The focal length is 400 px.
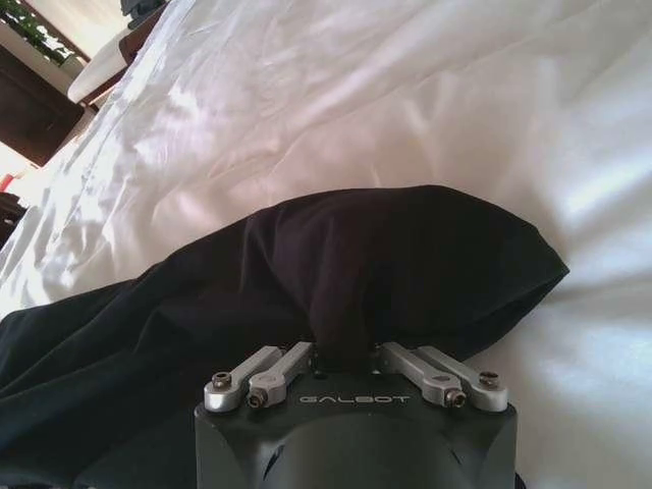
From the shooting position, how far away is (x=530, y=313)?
0.18 metres

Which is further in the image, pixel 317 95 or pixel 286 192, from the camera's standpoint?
pixel 317 95

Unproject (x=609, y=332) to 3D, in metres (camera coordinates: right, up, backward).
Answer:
(0.112, -0.033, -0.153)

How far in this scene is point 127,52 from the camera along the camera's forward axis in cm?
166.5

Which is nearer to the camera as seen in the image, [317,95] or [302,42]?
[317,95]

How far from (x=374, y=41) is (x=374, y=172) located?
184 mm

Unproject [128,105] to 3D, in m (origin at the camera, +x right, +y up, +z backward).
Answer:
(-0.343, 0.254, -0.707)

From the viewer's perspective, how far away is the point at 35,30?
4.18 m

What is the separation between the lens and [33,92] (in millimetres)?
4282

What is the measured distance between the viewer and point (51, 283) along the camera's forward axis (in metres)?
0.48

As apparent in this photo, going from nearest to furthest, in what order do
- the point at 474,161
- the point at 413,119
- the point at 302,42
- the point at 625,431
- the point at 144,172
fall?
the point at 625,431 → the point at 474,161 → the point at 413,119 → the point at 302,42 → the point at 144,172

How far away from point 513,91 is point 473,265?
12.7 cm

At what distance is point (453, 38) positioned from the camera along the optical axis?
12.36 inches

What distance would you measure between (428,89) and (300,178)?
11.7 centimetres

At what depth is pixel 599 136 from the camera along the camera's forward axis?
0.19 m

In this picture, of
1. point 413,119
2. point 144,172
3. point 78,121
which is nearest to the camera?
point 413,119

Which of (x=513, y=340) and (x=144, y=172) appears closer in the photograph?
(x=513, y=340)

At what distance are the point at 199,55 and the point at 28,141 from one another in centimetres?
465.1

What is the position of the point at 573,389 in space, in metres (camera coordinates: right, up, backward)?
(0.098, -0.055, -0.153)

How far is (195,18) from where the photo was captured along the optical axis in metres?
0.81

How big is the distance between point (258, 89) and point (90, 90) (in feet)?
12.04

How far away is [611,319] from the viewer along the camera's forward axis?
155 millimetres

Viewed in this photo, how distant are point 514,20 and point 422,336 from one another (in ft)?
0.81
